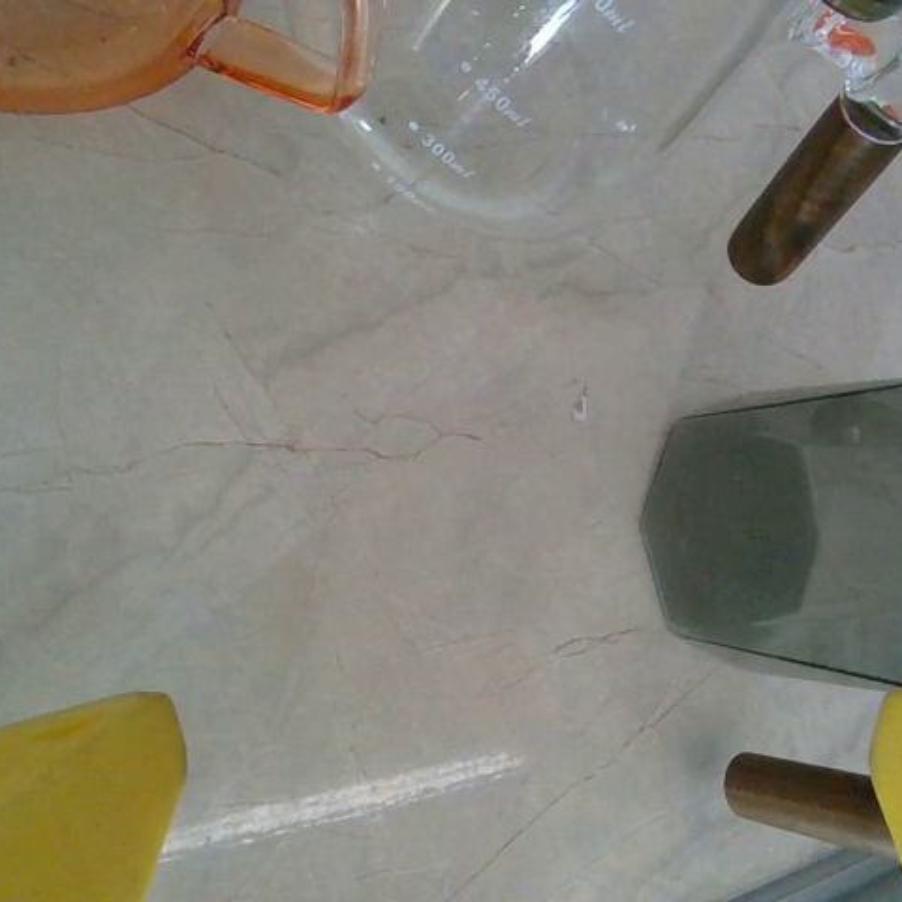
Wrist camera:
**Question:** Dragging a cursor across the photo from the left edge to the right edge, which would it pass first, the orange cup seen at 138,49 or the measuring carafe seen at 532,113?
**Answer:** The orange cup.

**Question:** If the image were rotated 180 degrees, which side of the measuring carafe seen at 532,113 would the orange cup seen at 138,49 be on, right or left?
**Answer:** Right.

